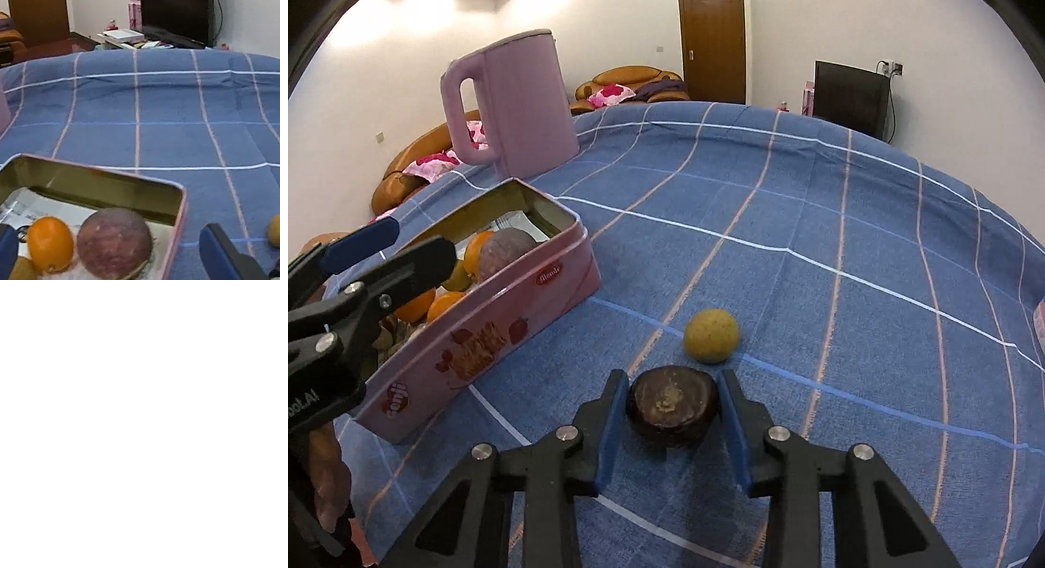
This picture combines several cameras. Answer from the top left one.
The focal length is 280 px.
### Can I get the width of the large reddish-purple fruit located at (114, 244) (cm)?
4.8

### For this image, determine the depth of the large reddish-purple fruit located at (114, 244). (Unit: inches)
6.3

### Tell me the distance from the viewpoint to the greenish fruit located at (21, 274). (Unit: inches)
6.7

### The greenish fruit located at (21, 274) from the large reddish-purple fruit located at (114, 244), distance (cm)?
6.8

